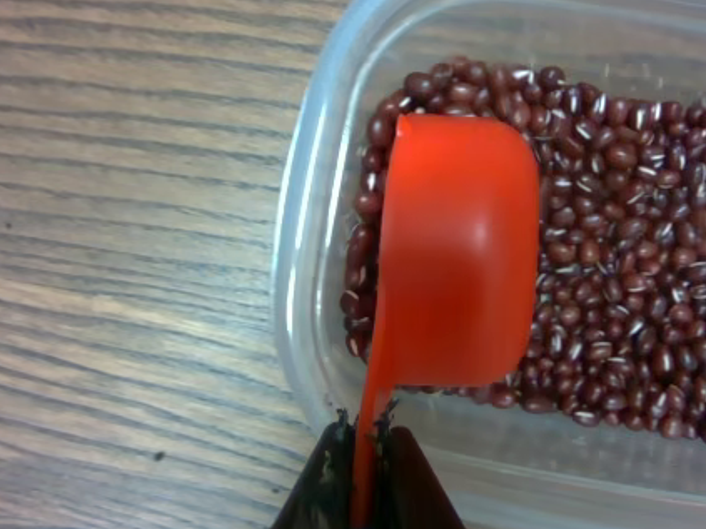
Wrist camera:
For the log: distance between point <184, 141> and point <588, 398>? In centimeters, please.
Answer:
I'd say 14.7 centimeters.
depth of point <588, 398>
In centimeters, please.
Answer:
Its depth is about 14.9 centimeters.
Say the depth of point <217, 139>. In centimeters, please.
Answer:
Somewhere near 17.8 centimeters.
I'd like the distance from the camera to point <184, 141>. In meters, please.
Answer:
0.178 meters or so.
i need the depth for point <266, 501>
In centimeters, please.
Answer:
Roughly 17.5 centimeters from the viewpoint.
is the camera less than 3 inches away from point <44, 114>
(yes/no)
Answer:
no
